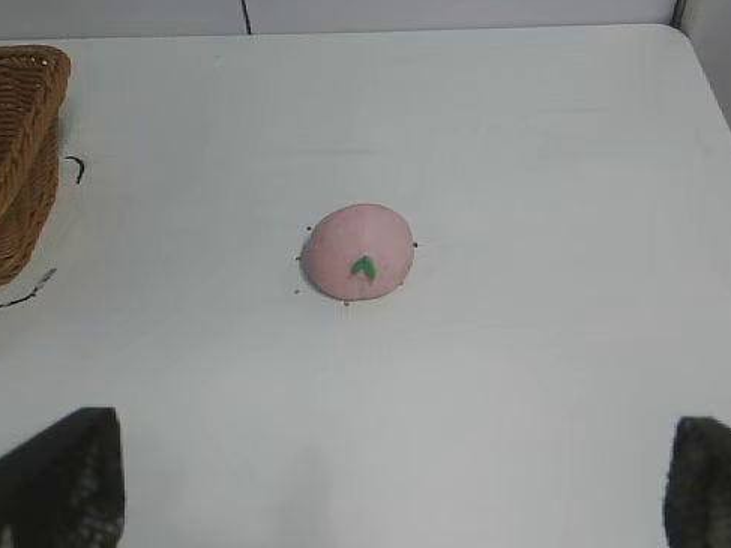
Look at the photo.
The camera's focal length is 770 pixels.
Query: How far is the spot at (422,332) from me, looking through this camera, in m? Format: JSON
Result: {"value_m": 0.458}
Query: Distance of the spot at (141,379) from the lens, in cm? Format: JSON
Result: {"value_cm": 44.4}
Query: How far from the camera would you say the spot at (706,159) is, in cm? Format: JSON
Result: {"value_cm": 56.4}
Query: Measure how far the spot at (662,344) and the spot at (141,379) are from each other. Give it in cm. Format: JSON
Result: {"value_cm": 29.9}
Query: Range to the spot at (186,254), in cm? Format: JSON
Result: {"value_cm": 51.6}
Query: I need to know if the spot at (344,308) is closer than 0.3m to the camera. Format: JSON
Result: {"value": false}
